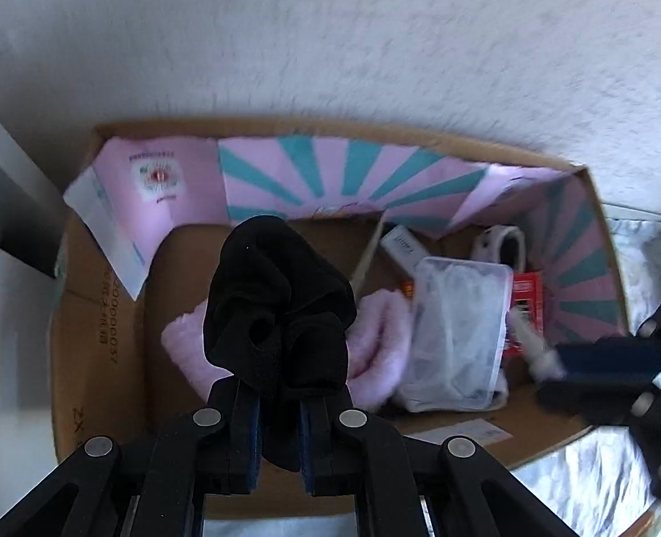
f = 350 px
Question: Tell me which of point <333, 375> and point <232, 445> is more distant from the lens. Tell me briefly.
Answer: Point <333, 375>, by depth.

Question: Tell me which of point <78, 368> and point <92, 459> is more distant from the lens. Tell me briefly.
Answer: Point <78, 368>, by depth.

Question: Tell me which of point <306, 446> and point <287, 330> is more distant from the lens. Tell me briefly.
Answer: Point <287, 330>, by depth.

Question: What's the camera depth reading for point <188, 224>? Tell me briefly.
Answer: The camera is 23.2 centimetres from point <188, 224>.

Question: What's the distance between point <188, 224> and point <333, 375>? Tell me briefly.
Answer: Just about 18.1 centimetres.

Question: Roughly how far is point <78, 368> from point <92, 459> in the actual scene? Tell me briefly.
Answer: Just about 11.1 centimetres.

